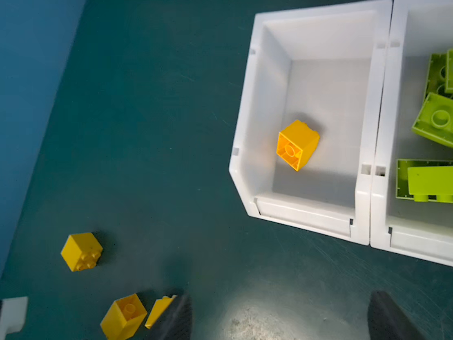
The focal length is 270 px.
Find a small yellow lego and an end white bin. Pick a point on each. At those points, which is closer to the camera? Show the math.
Small yellow lego: at (81, 253), depth ≈ 38.4 cm
End white bin: at (317, 52), depth ≈ 28.5 cm
Comparison: 28.5 < 38.4
Closer to the camera: end white bin
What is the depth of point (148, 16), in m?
0.445
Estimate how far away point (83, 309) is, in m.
0.415
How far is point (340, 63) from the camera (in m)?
0.290
